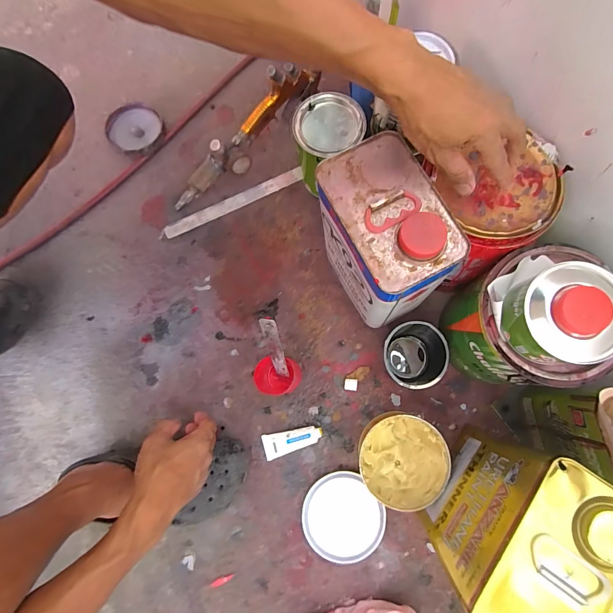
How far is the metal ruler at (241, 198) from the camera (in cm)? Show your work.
Endpoints: (161, 235), (302, 172)
Actual size ≈ 28.1 cm
Apparent size = √((302 - 161)² + (235 - 172)²) = 154 px
Focal length ≈ 350 px
Depth = focal length · actual size / apparent size = 350 · 28.1 / 154 = 63.9 cm
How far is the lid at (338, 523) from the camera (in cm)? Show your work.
Endpoints: (343, 470), (343, 565)
Actual size ≈ 14.2 cm
Apparent size = 565 - 470 = 95 px
Depth = focal length · actual size / apparent size = 350 · 14.2 / 95 = 52.3 cm
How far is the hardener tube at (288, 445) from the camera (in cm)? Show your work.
Endpoints: (263, 448), (322, 434)
Actual size ≈ 9.5 cm
Apparent size = √((322 - 263)² + (448 - 434)²) = 61 px
Depth = focal length · actual size / apparent size = 350 · 9.5 / 61 = 54.5 cm
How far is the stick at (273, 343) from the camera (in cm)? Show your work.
Endpoints: (266, 317), (282, 376)
Actual size ≈ 8.2 cm
Apparent size = √((282 - 266)² + (376 - 317)²) = 61 px
Depth = focal length · actual size / apparent size = 350 · 8.2 / 61 = 47.0 cm
